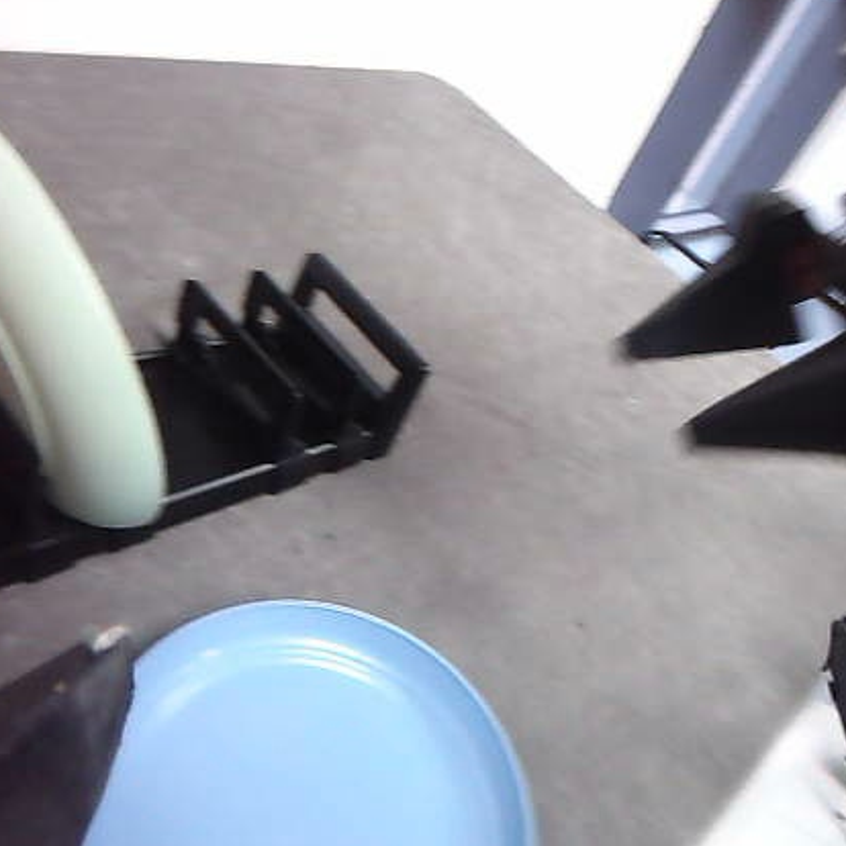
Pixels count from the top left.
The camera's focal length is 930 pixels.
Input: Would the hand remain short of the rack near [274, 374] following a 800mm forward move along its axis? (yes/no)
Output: no
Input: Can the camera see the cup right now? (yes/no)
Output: no
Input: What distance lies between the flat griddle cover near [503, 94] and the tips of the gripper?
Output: flat griddle cover not found
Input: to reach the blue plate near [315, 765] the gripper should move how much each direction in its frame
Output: 79mm to the left, 228mm down, 246mm forward
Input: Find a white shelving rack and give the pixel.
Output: no white shelving rack visible
